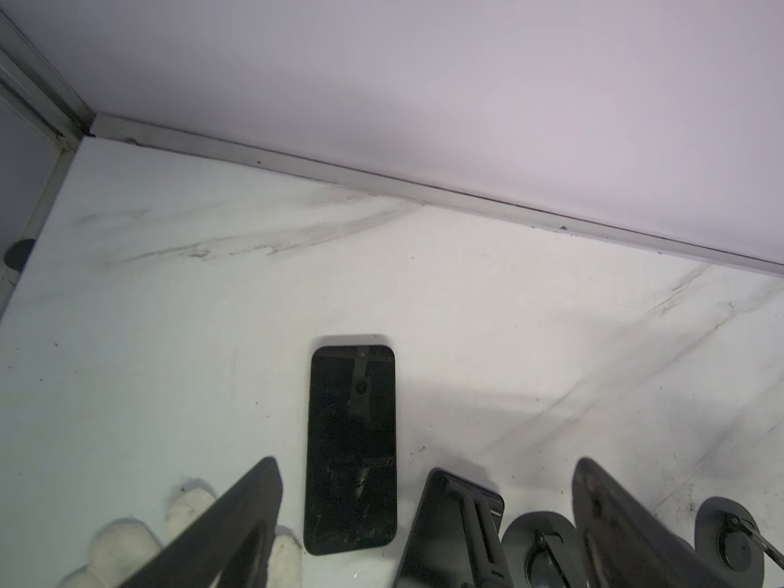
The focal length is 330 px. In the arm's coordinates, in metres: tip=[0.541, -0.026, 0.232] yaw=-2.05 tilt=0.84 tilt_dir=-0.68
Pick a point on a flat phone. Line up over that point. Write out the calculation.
Flat phone: at (351, 450)
Spot straight below the gripper: (380, 439)
Offset right in the picture: about -0.024 m
Offset up in the picture: about -0.008 m
Picture right, in the arm's axes = (cos(yaw), sin(yaw)) = (cos(-2.05), sin(-2.05)) = (-0.461, -0.887)
Picture up, in the arm's axes = (-sin(yaw), cos(yaw)) = (0.887, -0.461)
Move = offset right * picture right + offset up * picture up = -0.024 * (-0.461, -0.887) + (-0.008) * (0.887, -0.461) = (0.004, 0.025) m
Goal = tip + move = (0.541, -0.026) + (0.004, 0.025) = (0.545, -0.001) m
Distance to move = sqrt(0.004^2 + 0.025^2) = 0.025 m
Already lined up (within 0.02 m)? 0.025 >= 0.02, so no
